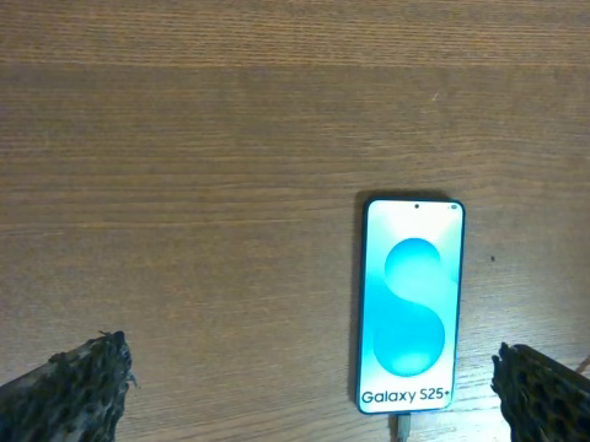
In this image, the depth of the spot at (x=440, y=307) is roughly 28.7 centimeters.
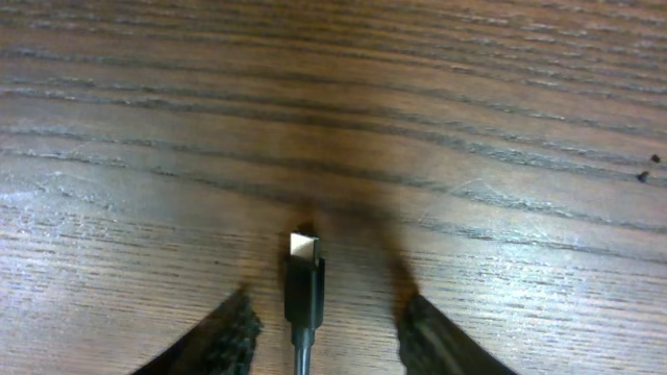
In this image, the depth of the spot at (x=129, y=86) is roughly 7.5 centimeters.
